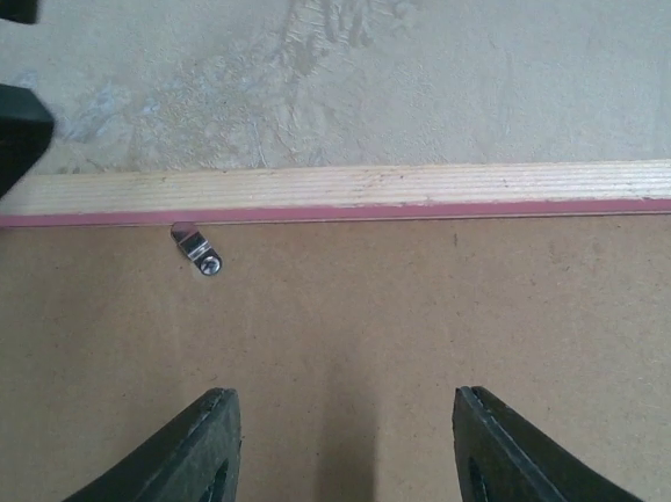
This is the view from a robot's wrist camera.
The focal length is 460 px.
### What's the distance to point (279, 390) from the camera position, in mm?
138 mm

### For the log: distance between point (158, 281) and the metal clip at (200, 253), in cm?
1.7 cm

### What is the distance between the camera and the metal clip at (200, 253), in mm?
158 mm

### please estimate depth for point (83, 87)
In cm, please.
19.2 cm

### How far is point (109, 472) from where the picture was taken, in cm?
6.3 cm

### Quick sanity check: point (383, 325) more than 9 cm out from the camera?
yes

